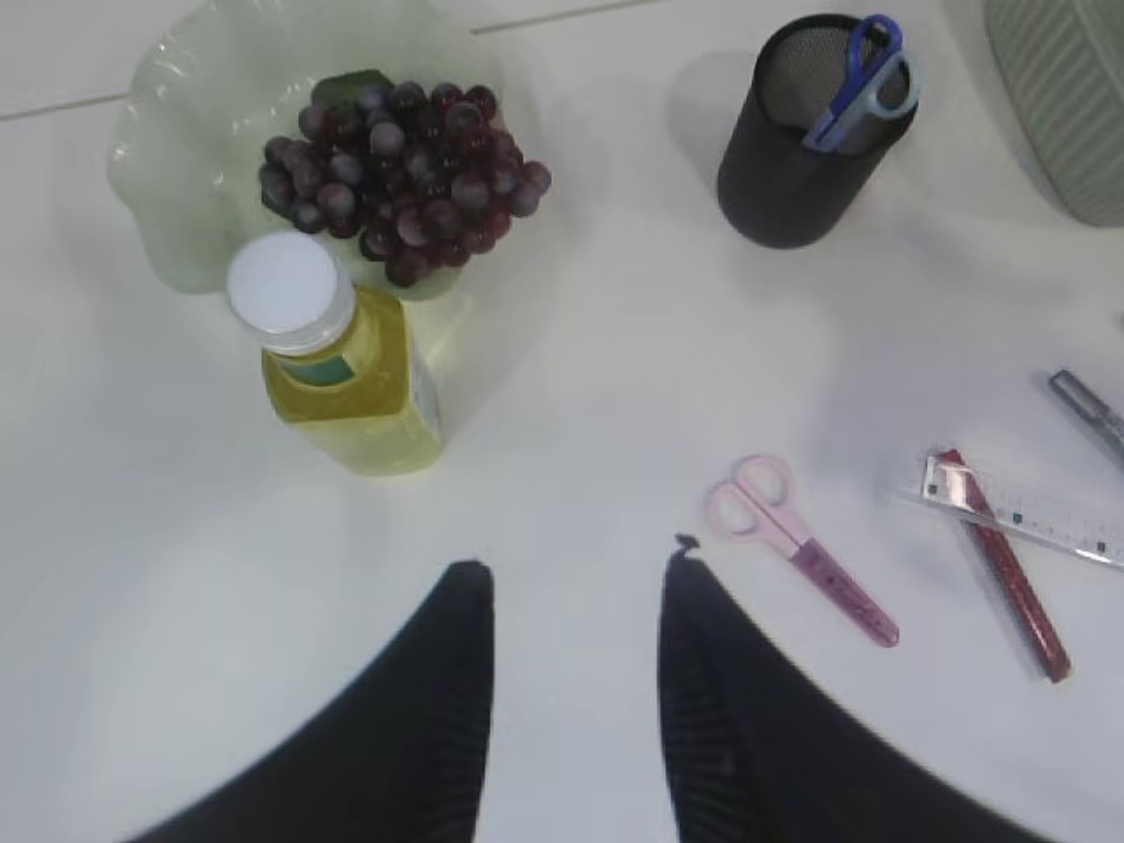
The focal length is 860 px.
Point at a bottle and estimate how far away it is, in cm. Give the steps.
Pixel: (343, 359)
Endpoints: (265, 384), (406, 325)
Size in pixels = √((406 − 265)² + (384 − 325)²) = 153 px
Actual size ≈ 6.3 cm
Distance from the camera = focal length × actual size ÷ size in pixels = 860 × 6.3 ÷ 153 = 35.4 cm
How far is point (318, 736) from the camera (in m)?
0.076
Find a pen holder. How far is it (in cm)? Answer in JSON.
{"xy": [798, 148], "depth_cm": 42.5}
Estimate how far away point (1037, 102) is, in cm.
51.8
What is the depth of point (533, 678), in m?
0.456
